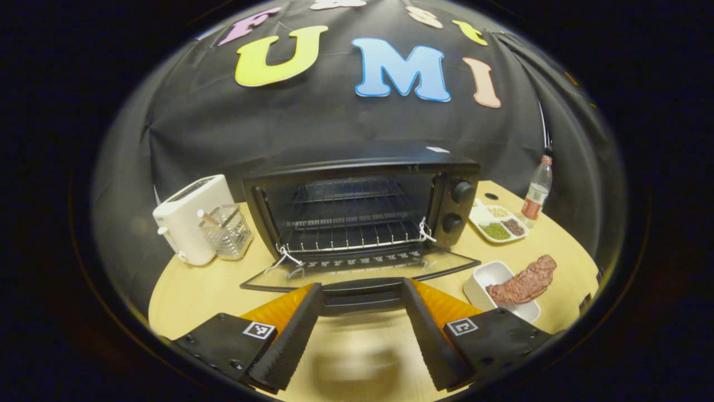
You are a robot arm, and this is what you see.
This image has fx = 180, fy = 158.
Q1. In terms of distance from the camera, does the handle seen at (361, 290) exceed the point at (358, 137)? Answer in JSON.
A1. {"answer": false}

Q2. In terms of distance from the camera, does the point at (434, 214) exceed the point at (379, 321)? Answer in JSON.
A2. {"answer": true}

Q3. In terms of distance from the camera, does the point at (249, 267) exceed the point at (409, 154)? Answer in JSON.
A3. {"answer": true}

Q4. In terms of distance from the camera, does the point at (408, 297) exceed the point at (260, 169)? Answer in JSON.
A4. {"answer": false}

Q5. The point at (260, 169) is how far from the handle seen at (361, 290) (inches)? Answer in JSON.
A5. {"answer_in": 9.0}

